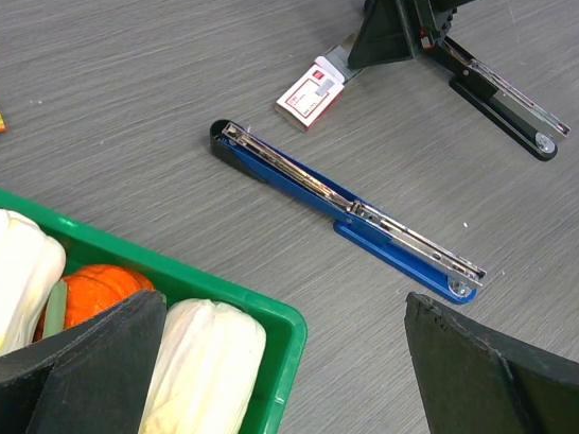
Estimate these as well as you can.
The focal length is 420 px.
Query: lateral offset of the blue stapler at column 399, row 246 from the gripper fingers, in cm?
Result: right: 10.2 cm
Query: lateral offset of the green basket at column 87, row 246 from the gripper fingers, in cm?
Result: left: 12.9 cm
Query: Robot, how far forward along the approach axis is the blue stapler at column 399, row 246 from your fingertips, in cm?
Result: approximately 16.2 cm
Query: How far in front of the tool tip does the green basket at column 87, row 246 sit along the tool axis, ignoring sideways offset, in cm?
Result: approximately 9.3 cm
